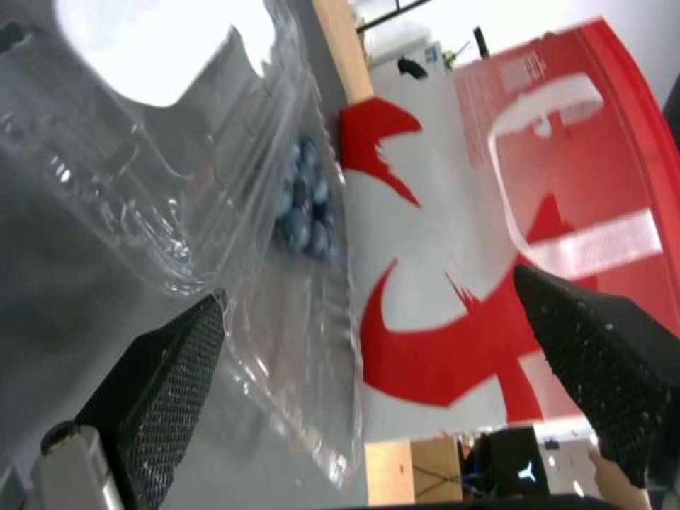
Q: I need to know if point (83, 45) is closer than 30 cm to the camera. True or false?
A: True
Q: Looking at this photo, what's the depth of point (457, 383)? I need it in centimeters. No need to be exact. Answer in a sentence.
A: The estimated depth of point (457, 383) from the camera is 31 cm.
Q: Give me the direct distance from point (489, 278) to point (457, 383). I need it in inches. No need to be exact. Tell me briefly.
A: Straight-line distance, point (489, 278) to point (457, 383): 3 in.
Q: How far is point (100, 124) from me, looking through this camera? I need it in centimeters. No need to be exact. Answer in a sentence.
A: From the viewpoint of this photo, point (100, 124) is 12 cm away.
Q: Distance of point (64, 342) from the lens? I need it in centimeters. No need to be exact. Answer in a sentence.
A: Point (64, 342) appears at a camera distance of 10 cm.
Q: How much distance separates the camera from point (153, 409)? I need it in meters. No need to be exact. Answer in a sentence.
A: Point (153, 409) sits 0.08 m from the camera.
